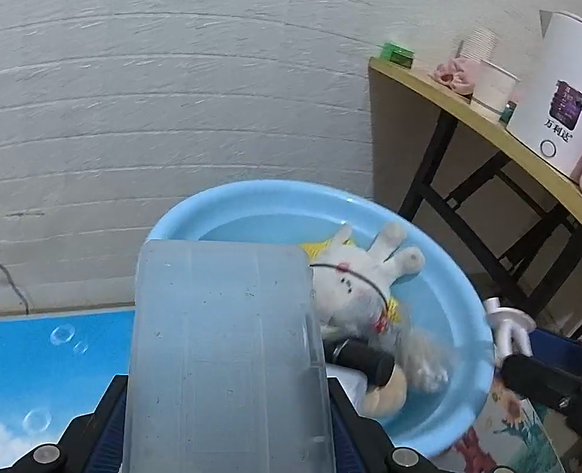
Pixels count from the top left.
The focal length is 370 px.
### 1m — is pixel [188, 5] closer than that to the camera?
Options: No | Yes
Yes

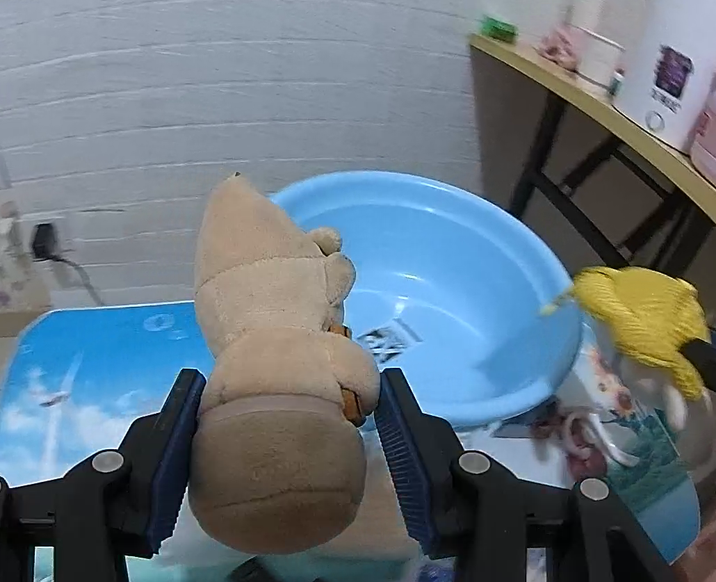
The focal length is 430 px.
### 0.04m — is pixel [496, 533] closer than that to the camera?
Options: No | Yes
No

